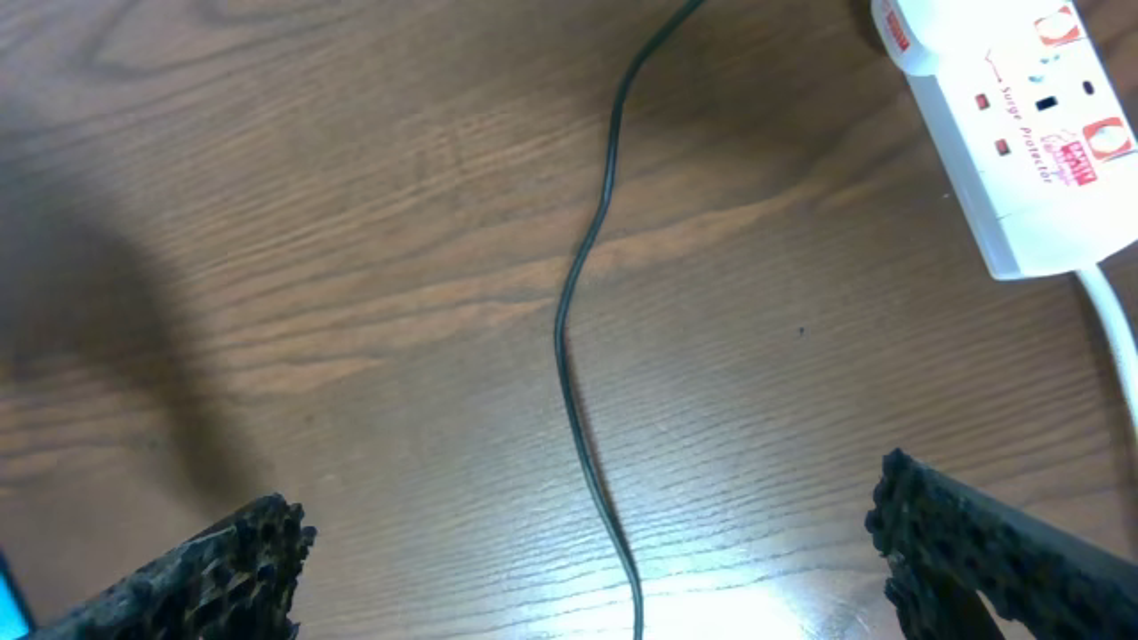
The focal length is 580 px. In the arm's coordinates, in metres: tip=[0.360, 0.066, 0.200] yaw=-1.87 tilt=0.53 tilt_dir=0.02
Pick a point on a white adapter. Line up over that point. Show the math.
White adapter: pixel (998, 59)
Where the gripper would land: (638, 415)
Gap right in the picture ~ 0.159 m
Gap up in the picture ~ 0.161 m
Picture right, in the arm's axes = (cos(yaw), sin(yaw)) = (cos(-1.87), sin(-1.87)) = (-0.295, -0.956)
Picture up, in the arm's axes = (-sin(yaw), cos(yaw)) = (0.956, -0.295)
Move = gap right * picture right + gap up * picture up = 0.159 * (-0.295, -0.956) + 0.161 * (0.956, -0.295) = (0.107, -0.199) m
New position = tip + move = (0.360, 0.066) + (0.107, -0.199) = (0.467, -0.133) m
Length of the move = sqrt(0.107**2 + (-0.199)**2) = 0.226 m
Already lined up (within 0.02 m)? 0.226 >= 0.02, so no
